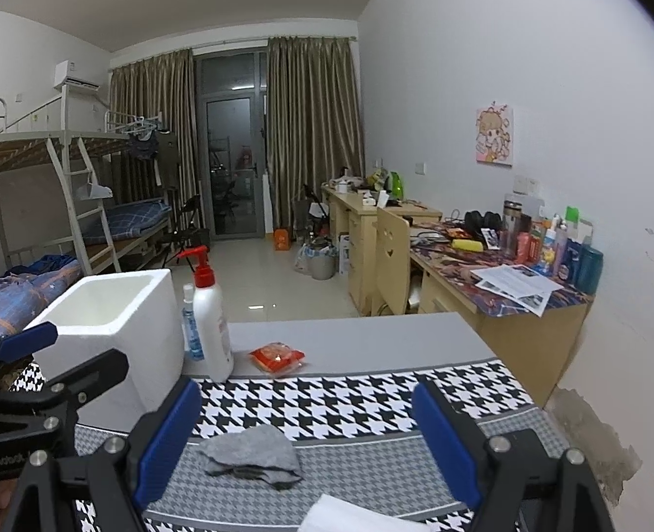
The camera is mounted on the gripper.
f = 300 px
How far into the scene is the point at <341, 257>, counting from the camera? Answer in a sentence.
From where the picture was taken, the point at <341, 257> is about 2.73 meters away.
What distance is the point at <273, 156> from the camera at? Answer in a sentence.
The point at <273, 156> is at a depth of 3.58 meters.
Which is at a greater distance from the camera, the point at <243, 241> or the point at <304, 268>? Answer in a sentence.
Between the point at <304, 268> and the point at <243, 241>, the one that lies farther from the camera is the point at <243, 241>.
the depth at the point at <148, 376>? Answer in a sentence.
From the viewpoint of this photo, the point at <148, 376> is 0.30 meters away.
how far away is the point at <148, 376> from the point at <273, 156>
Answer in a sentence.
In the real scene, the point at <273, 156> and the point at <148, 376> are separated by 3.64 meters, point to point.
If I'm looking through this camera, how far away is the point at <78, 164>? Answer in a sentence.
The point at <78, 164> is at a depth of 2.50 meters.
